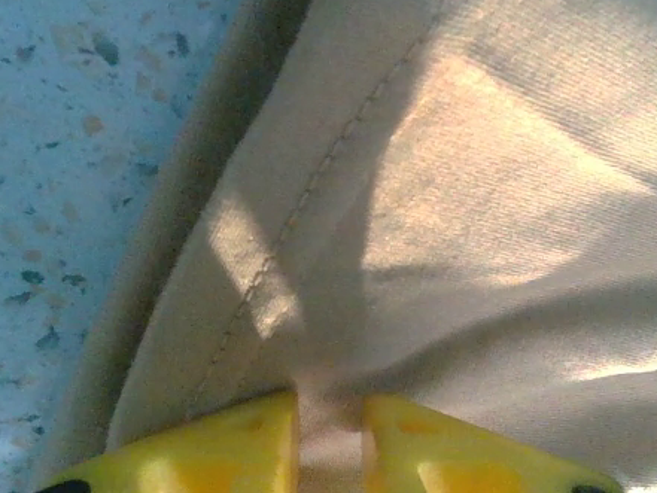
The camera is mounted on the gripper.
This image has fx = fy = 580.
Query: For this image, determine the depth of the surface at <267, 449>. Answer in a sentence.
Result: In camera coordinates, the surface at <267, 449> has a depth of 0.072 m.
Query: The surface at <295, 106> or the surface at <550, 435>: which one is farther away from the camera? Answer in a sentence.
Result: Ranking the surface at <295, 106> and the surface at <550, 435> by depth, the farther comes out as the surface at <550, 435>.
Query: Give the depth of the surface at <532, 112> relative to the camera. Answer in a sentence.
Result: Seen from the camera, the surface at <532, 112> lies at a depth of 0.077 m.
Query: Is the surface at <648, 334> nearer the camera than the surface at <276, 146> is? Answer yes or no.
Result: No.
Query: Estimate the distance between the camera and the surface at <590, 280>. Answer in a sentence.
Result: The depth at the surface at <590, 280> is 0.097 m.
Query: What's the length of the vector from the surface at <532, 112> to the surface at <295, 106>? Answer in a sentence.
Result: The Euclidean distance from the surface at <532, 112> to the surface at <295, 106> measures 0.032 m.
